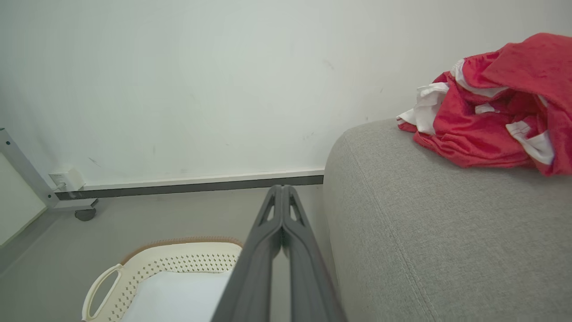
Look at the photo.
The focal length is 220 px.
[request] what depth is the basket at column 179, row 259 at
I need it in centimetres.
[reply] about 52.2 centimetres
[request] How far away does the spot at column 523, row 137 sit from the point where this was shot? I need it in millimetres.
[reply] about 232 millimetres
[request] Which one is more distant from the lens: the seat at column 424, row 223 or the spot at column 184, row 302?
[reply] the spot at column 184, row 302
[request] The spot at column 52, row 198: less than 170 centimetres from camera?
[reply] yes
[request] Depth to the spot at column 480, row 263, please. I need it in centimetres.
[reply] about 18.9 centimetres
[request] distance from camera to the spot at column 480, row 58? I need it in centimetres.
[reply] about 26.7 centimetres
